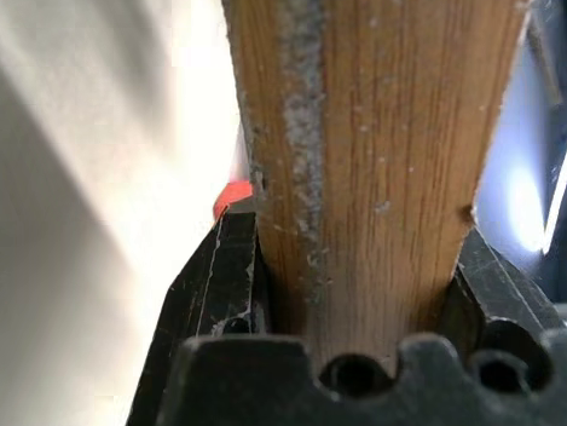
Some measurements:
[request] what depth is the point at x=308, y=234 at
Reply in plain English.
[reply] The camera sees the point at x=308, y=234 at a depth of 6.4 centimeters.
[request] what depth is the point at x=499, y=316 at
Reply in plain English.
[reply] The camera sees the point at x=499, y=316 at a depth of 6.4 centimeters.
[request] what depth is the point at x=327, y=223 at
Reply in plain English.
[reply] The camera sees the point at x=327, y=223 at a depth of 6.2 centimeters.
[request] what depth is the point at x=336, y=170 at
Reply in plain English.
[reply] The camera sees the point at x=336, y=170 at a depth of 6.1 centimeters.
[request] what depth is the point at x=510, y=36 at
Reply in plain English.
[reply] The camera sees the point at x=510, y=36 at a depth of 5.9 centimeters.
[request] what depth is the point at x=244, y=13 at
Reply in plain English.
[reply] The camera sees the point at x=244, y=13 at a depth of 6.2 centimeters.
